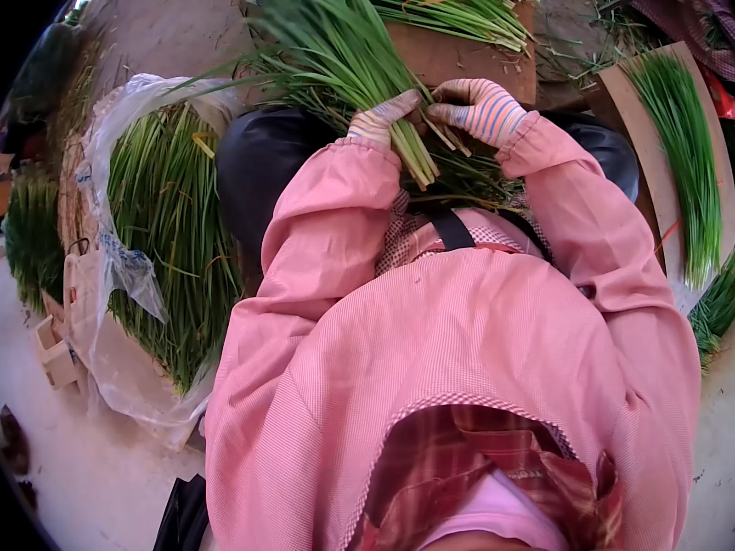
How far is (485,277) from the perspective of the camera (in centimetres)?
19.5

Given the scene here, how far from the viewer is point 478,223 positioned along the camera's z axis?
300 mm

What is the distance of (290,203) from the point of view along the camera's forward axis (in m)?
0.268

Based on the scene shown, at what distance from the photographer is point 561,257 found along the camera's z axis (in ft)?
0.868

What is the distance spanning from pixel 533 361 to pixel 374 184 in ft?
0.702

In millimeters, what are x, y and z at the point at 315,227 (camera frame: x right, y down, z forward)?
(-53, -48, 280)

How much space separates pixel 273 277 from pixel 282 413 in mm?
161

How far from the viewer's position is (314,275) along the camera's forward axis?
0.876 feet

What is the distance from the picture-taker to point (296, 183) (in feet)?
0.914

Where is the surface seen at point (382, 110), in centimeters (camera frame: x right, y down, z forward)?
(1.1, -17.1, 25.7)

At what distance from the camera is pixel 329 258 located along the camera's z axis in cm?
27.4

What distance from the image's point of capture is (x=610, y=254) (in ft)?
0.618

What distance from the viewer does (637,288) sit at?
0.520ft

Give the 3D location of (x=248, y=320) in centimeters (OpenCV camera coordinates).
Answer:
(-12.1, 4.5, 26.4)
